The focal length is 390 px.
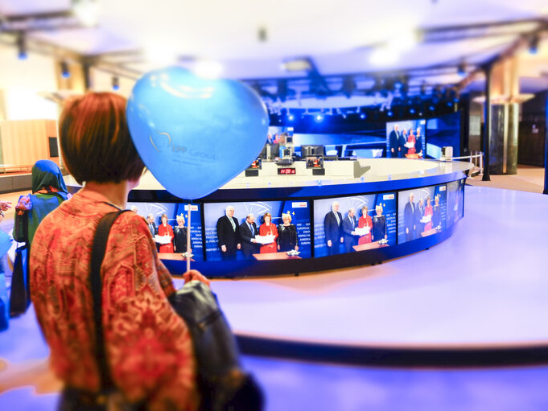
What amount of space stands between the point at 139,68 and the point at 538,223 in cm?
559

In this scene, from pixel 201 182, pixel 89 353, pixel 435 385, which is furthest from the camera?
pixel 435 385

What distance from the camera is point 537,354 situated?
2087 mm

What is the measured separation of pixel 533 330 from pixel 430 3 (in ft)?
20.0

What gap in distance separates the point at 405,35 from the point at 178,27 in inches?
184

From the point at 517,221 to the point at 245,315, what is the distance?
453 centimetres

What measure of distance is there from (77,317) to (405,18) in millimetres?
7921

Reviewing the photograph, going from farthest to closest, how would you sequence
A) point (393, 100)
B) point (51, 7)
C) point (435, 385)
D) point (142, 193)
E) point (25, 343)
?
point (393, 100) > point (51, 7) > point (142, 193) > point (25, 343) > point (435, 385)

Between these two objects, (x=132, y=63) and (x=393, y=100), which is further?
(x=393, y=100)

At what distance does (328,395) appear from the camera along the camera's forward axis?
186 cm

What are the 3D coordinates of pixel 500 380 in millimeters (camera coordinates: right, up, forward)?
(1137, -882, 1954)

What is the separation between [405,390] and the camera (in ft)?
6.21

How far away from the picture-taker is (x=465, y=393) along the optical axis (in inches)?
72.8

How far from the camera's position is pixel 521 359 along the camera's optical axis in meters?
2.09

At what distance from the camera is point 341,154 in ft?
56.9

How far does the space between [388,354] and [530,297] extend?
4.43ft

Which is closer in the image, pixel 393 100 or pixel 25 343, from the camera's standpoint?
pixel 25 343

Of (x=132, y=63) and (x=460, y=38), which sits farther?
(x=460, y=38)

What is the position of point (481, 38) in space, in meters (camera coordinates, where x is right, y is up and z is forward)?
(4.38, 3.53, 8.20)

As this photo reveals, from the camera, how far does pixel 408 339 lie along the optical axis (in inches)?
85.3

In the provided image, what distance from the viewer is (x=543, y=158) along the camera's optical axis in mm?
16089

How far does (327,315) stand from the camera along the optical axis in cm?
253

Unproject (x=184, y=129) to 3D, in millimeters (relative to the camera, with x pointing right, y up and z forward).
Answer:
(-244, 206, 1059)
